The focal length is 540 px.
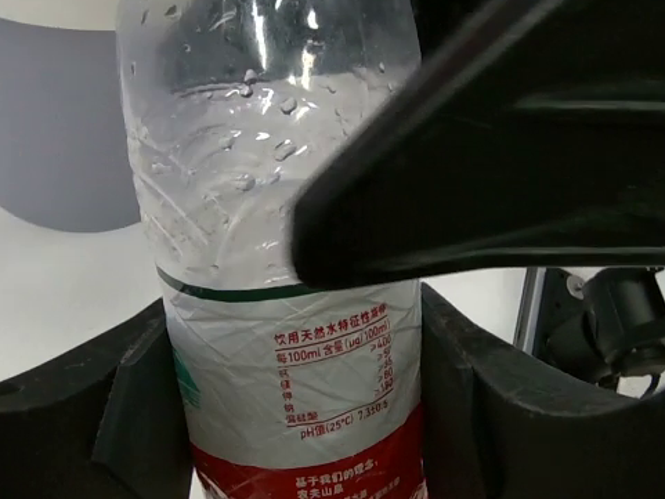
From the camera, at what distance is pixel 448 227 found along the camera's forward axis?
7.4 cm

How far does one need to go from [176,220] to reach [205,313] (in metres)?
0.02

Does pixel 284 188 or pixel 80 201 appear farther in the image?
pixel 80 201

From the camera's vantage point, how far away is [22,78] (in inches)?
11.05

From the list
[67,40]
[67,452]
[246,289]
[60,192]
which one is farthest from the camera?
[60,192]

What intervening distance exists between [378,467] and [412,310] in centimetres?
3.2

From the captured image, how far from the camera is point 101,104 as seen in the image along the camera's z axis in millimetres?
310

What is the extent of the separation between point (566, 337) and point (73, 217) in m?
0.43

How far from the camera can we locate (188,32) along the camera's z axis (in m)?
0.08

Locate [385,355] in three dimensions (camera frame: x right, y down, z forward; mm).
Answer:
(10, 20, 102)

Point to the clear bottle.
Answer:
(267,167)

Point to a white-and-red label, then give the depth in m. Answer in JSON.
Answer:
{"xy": [300, 443], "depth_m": 0.101}

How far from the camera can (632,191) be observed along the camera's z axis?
0.255 ft

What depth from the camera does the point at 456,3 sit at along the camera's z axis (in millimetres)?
137

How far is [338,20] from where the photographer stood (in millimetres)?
86

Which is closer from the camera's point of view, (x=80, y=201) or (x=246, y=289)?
(x=246, y=289)

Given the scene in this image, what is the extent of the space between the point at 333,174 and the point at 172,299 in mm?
45

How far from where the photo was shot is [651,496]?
4.2 centimetres

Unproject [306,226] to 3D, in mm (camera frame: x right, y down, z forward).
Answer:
(-3, -3, 70)
